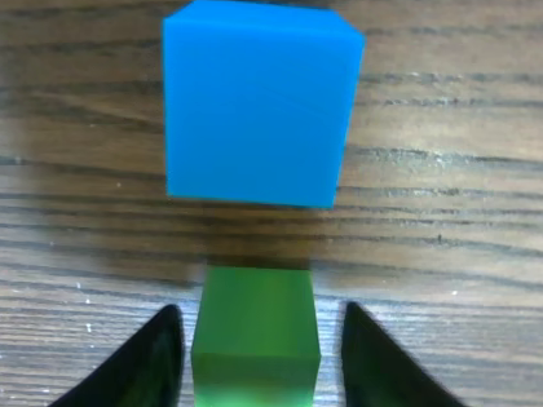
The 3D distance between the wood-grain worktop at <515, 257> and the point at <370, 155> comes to 4.7 cm.
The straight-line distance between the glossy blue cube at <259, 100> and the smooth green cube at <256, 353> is 4.9 cm.
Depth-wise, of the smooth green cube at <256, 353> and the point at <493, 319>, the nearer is the smooth green cube at <256, 353>.
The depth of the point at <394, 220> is 10.0 cm.
